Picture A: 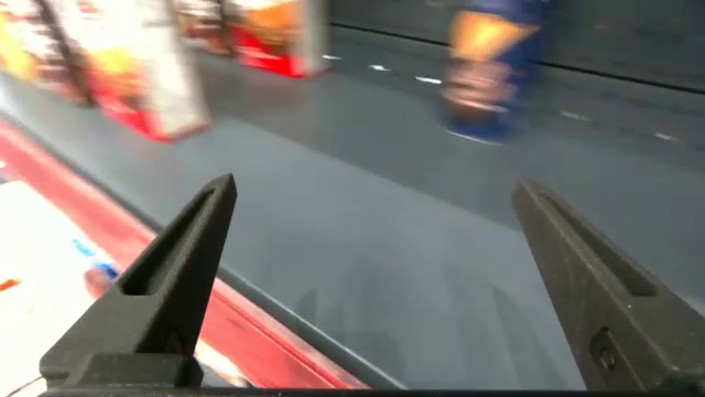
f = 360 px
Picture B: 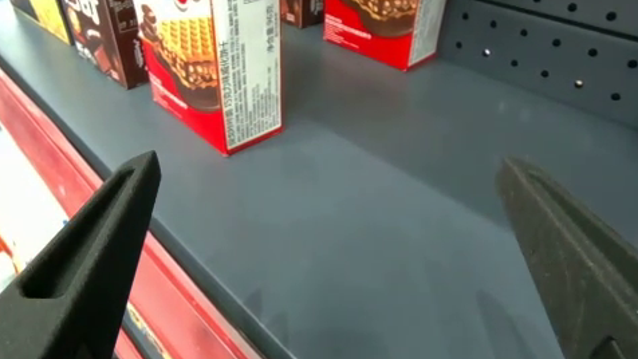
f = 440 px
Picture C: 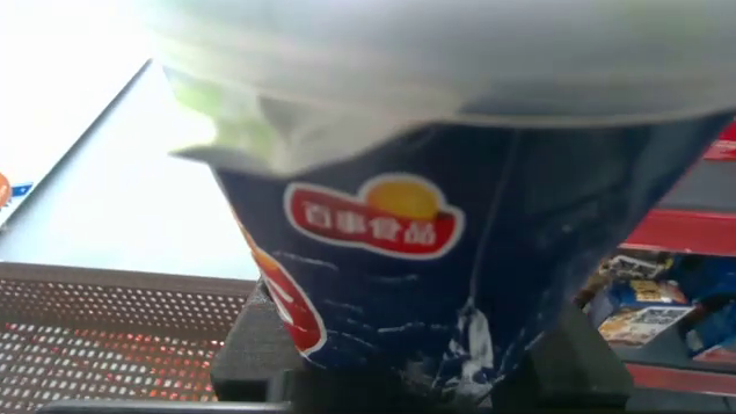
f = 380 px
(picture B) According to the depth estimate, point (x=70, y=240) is 3.3 inches from the camera.
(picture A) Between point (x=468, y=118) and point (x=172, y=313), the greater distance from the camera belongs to point (x=468, y=118).
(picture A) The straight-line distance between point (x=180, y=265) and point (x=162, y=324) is 0.6 inches.
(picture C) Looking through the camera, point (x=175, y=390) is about 15.1 inches away.
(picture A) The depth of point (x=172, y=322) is 3.0 inches.
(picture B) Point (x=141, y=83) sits 12.1 inches from the camera.
